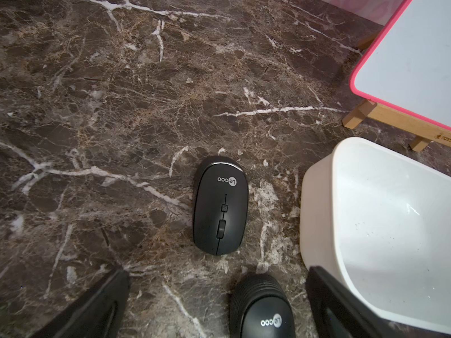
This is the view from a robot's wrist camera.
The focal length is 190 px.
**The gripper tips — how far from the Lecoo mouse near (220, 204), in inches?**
It's 3.6 in.

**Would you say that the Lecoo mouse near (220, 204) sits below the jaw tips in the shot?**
No.

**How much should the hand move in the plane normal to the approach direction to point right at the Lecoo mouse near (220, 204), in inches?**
Move 0.1 in right and 1.0 in down.

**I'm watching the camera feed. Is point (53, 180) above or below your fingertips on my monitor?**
Point (53, 180) appears above the fingertips in the 2D image.

